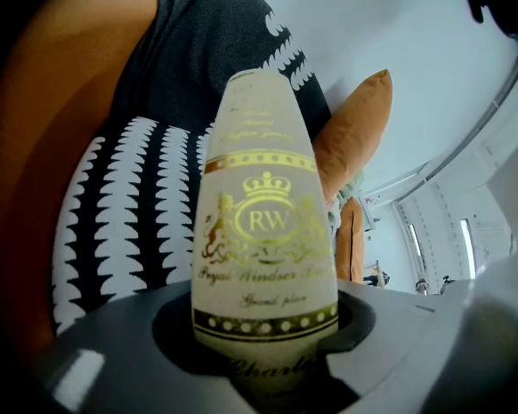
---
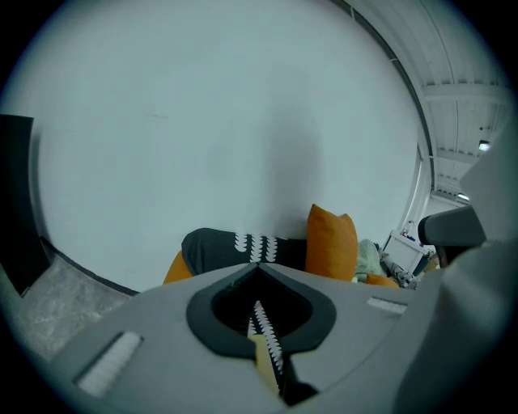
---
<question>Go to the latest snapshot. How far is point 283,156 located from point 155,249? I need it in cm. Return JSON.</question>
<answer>{"result_cm": 62.3}</answer>
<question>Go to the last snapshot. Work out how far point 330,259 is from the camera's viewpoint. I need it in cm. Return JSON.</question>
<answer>{"result_cm": 36.2}</answer>
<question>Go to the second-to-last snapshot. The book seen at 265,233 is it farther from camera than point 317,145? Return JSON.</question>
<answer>{"result": false}</answer>
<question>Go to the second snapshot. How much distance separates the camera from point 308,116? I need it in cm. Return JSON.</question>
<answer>{"result_cm": 40.9}</answer>
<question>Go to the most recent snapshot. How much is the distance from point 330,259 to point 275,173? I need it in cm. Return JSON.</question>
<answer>{"result_cm": 36.4}</answer>
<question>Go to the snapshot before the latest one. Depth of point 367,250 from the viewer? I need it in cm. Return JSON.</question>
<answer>{"result_cm": 447.3}</answer>
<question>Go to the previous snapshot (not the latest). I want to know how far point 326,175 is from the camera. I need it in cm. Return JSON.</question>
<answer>{"result_cm": 30.5}</answer>
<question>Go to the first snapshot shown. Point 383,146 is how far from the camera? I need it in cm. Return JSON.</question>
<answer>{"result_cm": 62.7}</answer>
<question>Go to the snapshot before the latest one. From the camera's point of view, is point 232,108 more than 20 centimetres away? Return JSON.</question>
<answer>{"result": false}</answer>
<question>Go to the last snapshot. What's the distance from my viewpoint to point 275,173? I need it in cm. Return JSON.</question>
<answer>{"result_cm": 44.4}</answer>
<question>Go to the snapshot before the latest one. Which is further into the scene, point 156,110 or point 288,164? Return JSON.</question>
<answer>{"result": "point 156,110"}</answer>
